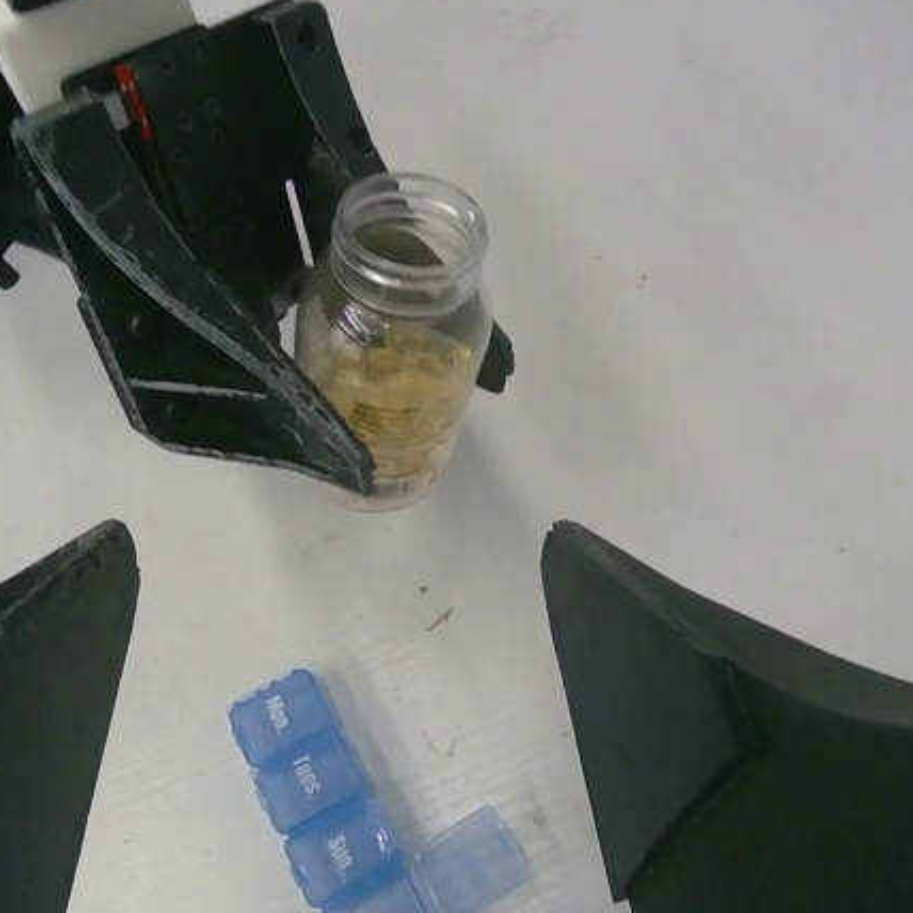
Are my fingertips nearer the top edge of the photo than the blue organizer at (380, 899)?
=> Yes.
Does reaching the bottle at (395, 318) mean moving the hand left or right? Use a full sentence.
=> Relative to the gripper, the bottle at (395, 318) is on the right.
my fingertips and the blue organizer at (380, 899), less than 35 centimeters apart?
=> yes
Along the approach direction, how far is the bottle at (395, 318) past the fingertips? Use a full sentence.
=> To be level with the bottle at (395, 318), the gripper must still advance 66 millimeters.
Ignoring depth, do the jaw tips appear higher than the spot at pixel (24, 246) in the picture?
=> No.
